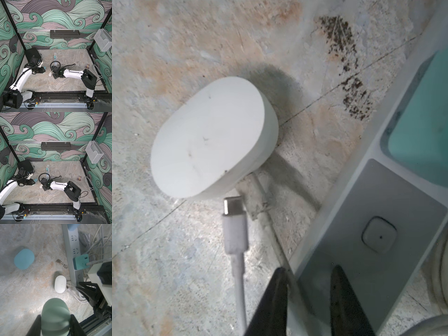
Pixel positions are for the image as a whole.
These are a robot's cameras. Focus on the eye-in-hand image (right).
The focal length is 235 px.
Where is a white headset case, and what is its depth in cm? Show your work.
Position in the image: (213, 141)
Edge pixels: (158, 187), (266, 98)
Size in pixels = sqrt((266 - 158)^2 + (187 - 98)^2) = 140 px
Real size ≈ 6.0 cm
Distance = focal length * real size / size in pixels = 235 * 6.0 / 140 = 10.1 cm
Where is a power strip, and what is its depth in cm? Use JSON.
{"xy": [371, 192], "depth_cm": 10.0}
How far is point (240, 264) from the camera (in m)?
0.123
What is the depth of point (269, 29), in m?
0.130
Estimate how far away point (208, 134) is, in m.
0.100
